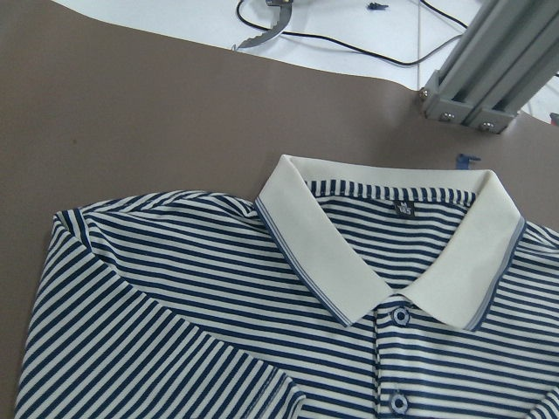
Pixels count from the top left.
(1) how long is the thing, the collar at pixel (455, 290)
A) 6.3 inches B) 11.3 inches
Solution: A) 6.3 inches
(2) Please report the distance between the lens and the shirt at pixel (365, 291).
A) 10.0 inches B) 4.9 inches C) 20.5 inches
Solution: A) 10.0 inches
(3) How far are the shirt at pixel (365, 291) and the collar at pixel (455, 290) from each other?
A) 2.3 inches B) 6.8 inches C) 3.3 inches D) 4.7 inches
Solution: A) 2.3 inches
